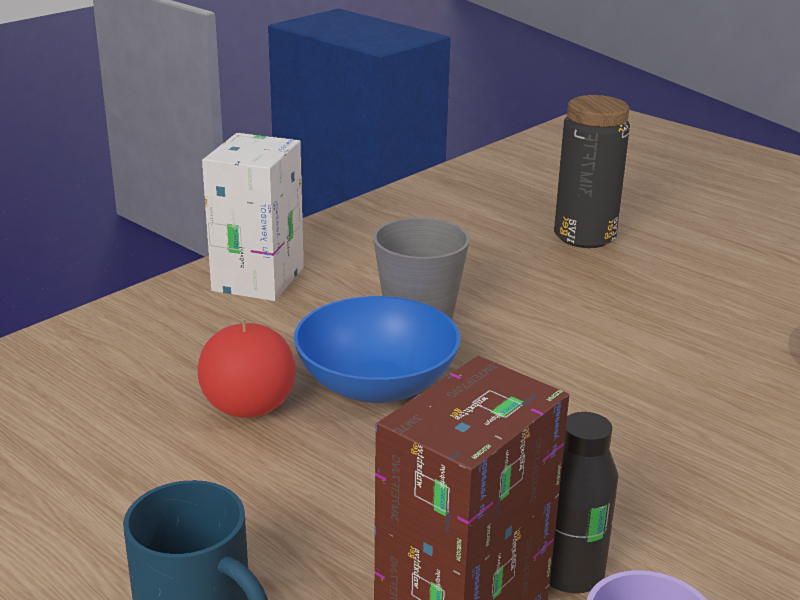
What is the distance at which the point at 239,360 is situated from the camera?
0.849m

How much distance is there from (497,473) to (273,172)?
49.0cm

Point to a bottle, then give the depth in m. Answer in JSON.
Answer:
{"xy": [584, 504], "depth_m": 0.686}

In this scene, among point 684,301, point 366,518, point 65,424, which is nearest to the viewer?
point 366,518

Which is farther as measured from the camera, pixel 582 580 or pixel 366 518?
pixel 366 518

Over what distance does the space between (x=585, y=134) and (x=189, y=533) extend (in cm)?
60.6

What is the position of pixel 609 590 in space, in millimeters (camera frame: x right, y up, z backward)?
(109, -151, -579)

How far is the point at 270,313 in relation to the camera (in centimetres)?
104.1

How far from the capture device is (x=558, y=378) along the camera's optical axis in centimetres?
94.9

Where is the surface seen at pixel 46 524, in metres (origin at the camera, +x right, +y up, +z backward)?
(-0.245, -0.156, -0.771)

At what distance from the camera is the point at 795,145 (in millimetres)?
3967

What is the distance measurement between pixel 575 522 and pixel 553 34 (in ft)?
15.739

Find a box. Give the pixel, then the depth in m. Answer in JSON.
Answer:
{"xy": [254, 215], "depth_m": 1.024}

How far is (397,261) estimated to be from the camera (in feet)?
3.160

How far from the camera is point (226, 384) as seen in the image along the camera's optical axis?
2.788 feet

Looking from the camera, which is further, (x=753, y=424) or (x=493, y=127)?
(x=493, y=127)

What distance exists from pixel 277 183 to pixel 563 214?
32.2 centimetres

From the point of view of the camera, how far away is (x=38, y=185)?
138.76 inches

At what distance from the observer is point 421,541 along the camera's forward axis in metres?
0.619
